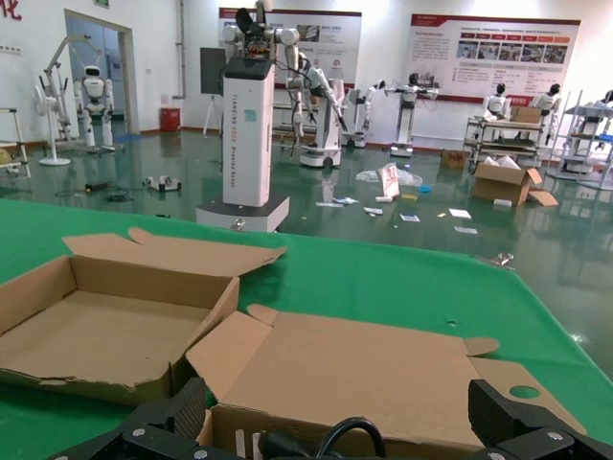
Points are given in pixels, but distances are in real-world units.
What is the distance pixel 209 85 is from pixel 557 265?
6.09m

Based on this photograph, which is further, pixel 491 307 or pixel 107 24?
pixel 107 24

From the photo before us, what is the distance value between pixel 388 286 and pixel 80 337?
43.3 centimetres

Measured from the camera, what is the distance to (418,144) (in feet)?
21.27

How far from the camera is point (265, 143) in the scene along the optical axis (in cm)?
258.1

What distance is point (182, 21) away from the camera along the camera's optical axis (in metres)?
6.58

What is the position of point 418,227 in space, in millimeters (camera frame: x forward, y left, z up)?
(3409, -994, 41)

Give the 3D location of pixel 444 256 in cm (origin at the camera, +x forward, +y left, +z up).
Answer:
(74.9, -27.2, -4.8)

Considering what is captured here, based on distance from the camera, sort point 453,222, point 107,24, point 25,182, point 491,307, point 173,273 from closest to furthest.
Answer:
point 173,273, point 491,307, point 453,222, point 25,182, point 107,24

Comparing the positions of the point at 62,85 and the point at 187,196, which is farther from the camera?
the point at 62,85

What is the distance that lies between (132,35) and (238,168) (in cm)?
485.5

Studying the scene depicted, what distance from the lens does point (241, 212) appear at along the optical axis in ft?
8.31

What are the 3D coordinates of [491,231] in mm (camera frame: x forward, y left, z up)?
(3458, -1696, 6)

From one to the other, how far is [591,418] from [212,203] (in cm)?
253.7

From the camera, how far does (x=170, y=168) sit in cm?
492.0

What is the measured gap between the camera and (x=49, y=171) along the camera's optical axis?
439.9 centimetres

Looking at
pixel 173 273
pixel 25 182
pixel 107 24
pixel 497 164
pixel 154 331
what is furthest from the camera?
pixel 107 24

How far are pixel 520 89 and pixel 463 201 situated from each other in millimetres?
2930

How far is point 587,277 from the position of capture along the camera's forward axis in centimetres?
265.3

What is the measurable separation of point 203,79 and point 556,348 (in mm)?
7204

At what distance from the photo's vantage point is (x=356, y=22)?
19.938 feet

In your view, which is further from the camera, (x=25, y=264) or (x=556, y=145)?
(x=556, y=145)

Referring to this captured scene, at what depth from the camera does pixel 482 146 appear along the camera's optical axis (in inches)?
216.41
